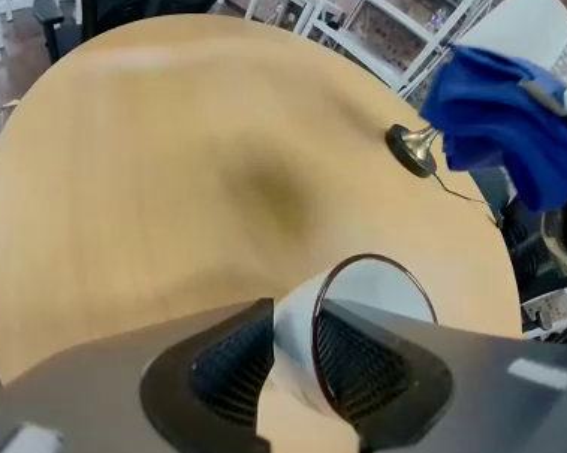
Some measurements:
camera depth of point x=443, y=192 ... 16.0 in
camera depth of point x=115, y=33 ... 9.0 in
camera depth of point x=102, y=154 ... 6.4 in
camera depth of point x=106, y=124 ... 6.9 in
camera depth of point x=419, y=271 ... 10.4 in
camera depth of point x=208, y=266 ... 6.6 in
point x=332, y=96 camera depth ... 15.4 in
